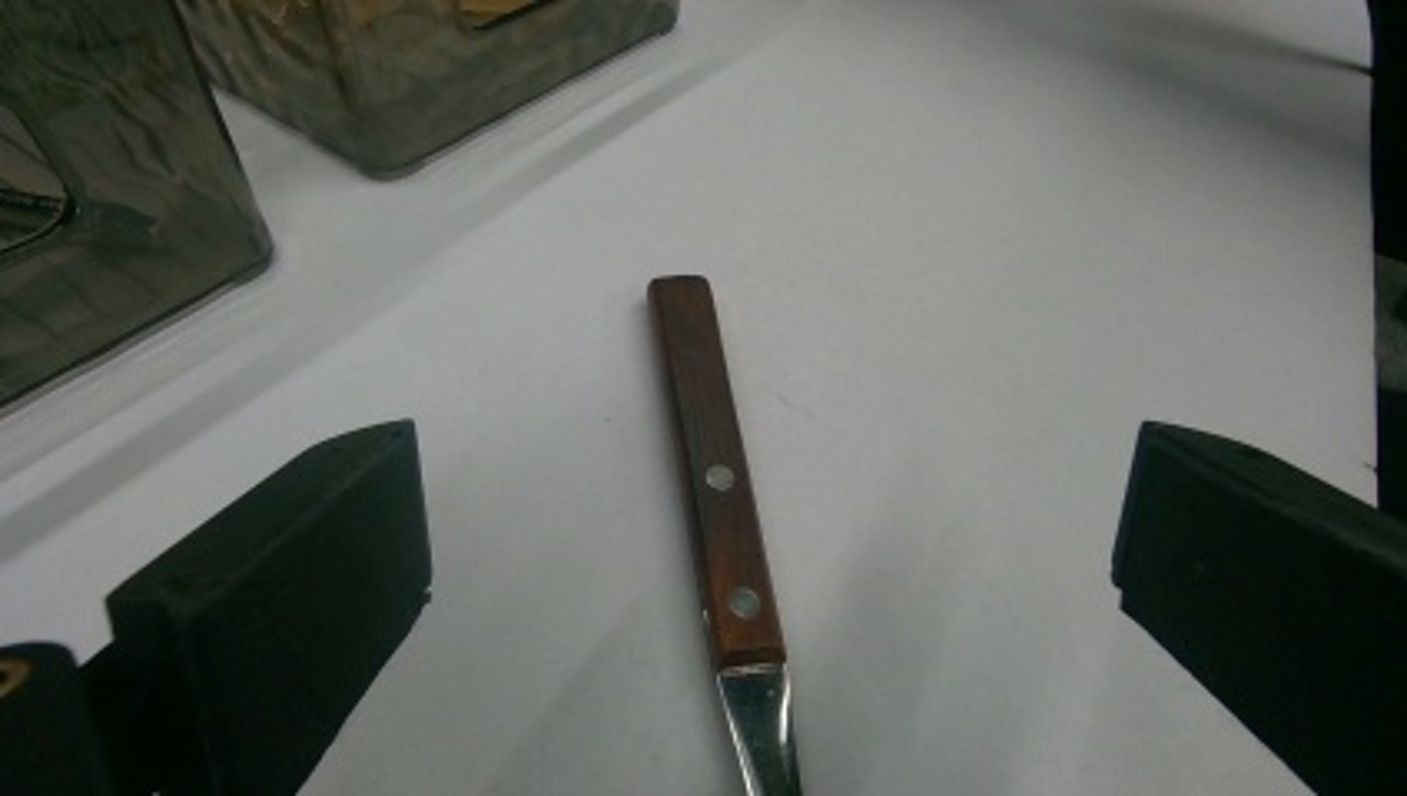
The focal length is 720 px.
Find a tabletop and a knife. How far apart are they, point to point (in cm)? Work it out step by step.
Tabletop: pixel (1027, 300), depth ≈ 20.8 cm
Knife: pixel (715, 499), depth ≈ 14.3 cm
Gap across the image ≈ 10.4 cm
Depth gap = 20.8 − 14.3 = 6.5 cm
Straight-line distance = √(gap across the image² + depth gap²) = √(10.4² + 6.5²) = 12.3 cm
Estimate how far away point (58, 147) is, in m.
0.130
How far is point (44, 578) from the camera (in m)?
0.127
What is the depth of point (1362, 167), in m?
0.282
